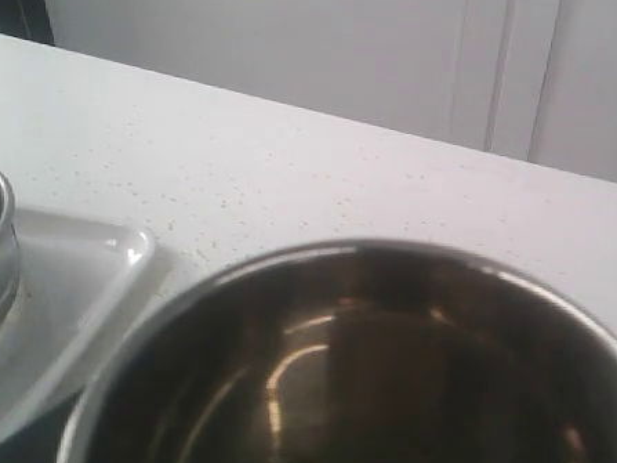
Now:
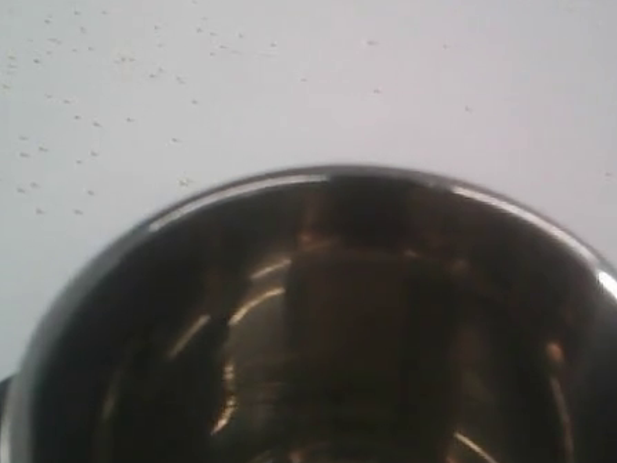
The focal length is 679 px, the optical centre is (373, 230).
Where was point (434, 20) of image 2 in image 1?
out of view
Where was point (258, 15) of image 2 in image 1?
[547, 243]
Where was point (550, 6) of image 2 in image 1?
out of view
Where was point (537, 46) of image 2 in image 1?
out of view
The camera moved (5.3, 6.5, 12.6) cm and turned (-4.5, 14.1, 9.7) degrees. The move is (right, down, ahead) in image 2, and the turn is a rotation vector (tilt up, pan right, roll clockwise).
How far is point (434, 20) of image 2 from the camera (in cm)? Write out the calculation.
In image 1: out of view, so can't triangulate
Estimated depth ≈ 33.0 cm
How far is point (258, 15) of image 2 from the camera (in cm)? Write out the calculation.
In image 1: (547, 243)
Lens distortion: small
Without the rotation = (547, 243) rotated by (4.5, -14.1, -9.7) degrees = (372, 175)
Disparity in y = 175 − 15 = 160 px
Pixels from centre = 175 − 230 = -55 px
Depth = (focal length × move down − pixels from centre × move ahead) ÷ disparity = (679 × 6.5 − (-55) × 12.6) ÷ 160 = (4413.5 − (-693)) ÷ 160 = 5106.5 ÷ 160 = 31.9 cm
